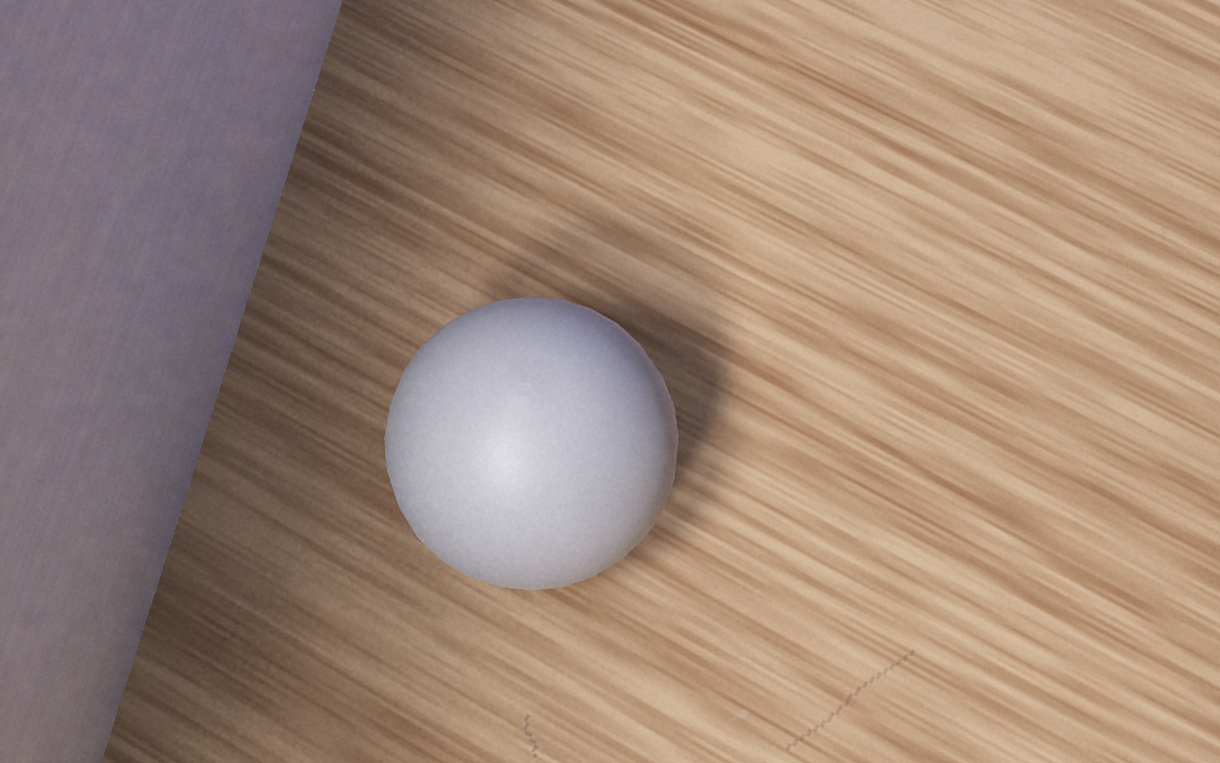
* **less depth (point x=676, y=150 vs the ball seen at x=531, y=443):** ball seen at x=531, y=443
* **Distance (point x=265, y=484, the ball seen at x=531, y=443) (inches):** 3.2
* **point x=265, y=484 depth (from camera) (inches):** 15.2
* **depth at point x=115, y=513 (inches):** 13.5
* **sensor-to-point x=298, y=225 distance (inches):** 16.0
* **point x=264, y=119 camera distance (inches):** 15.2
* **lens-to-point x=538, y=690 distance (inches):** 14.5
